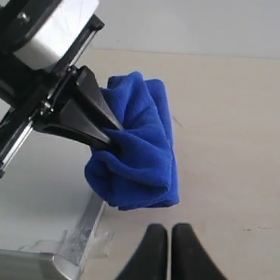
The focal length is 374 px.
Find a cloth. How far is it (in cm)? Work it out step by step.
Pixel: (139, 150)
Opposite edges: (124, 75), (134, 209)
Apparent size = sqrt((134 - 124)**2 + (209 - 75)**2) = 134 px
Actual size ~ 11.5 cm
Distance from the camera = focal length * actual size / apparent size = 374 * 11.5 / 134 = 32.1 cm
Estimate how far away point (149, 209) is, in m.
0.360
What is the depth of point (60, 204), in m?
0.362
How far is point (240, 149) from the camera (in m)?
0.438
